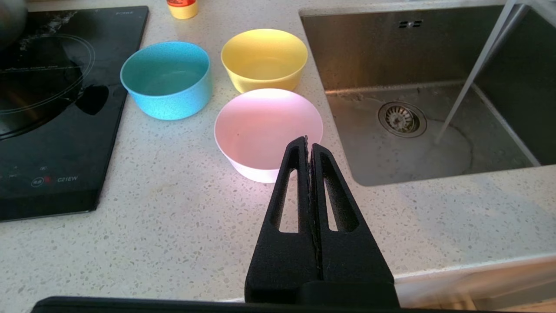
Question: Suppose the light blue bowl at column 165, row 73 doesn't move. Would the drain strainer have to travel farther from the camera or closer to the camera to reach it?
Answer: closer

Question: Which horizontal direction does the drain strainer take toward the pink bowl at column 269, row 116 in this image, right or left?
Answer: left

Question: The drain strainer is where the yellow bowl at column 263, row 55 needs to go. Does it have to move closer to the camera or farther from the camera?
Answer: farther

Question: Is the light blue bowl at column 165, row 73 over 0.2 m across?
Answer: nope

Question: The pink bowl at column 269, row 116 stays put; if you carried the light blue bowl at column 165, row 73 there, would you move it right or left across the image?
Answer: right

